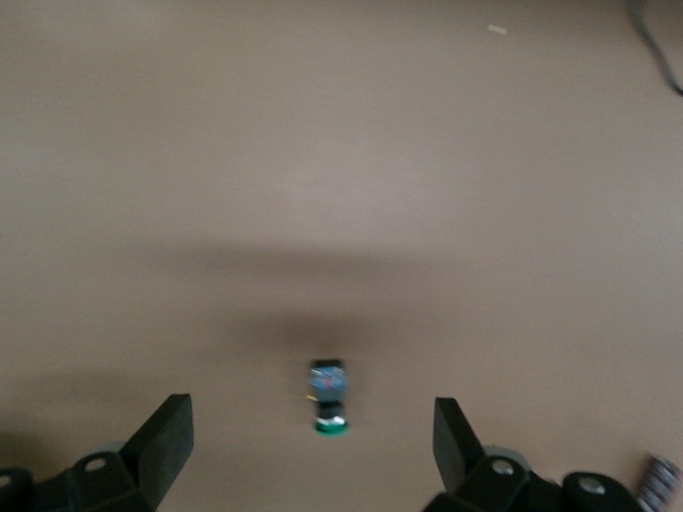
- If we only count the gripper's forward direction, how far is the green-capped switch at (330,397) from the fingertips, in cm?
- roughly 27.3 centimeters
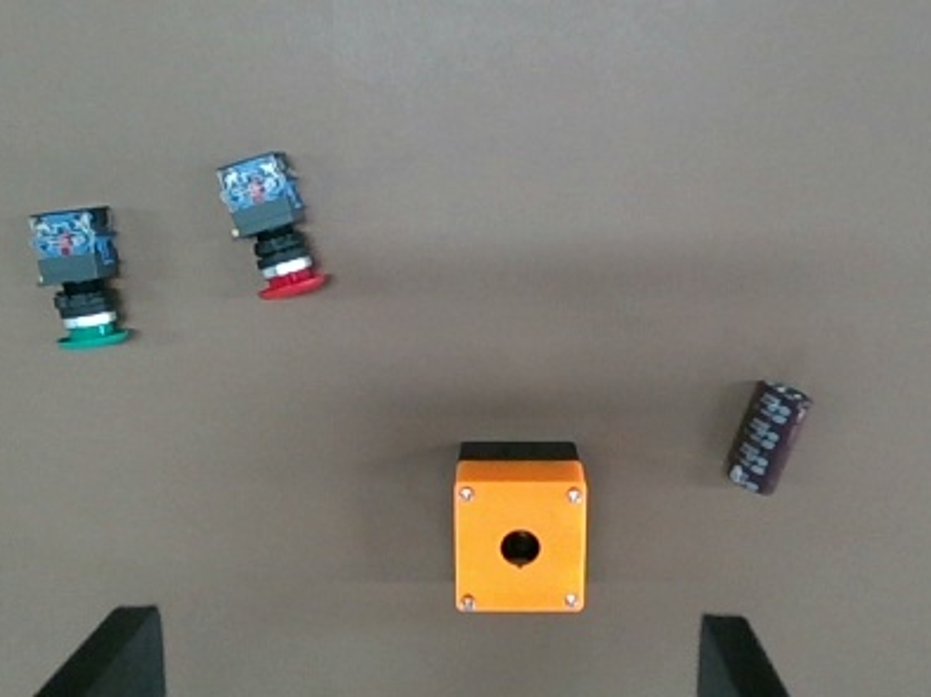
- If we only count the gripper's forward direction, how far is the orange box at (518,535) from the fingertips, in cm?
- roughly 35.1 centimeters
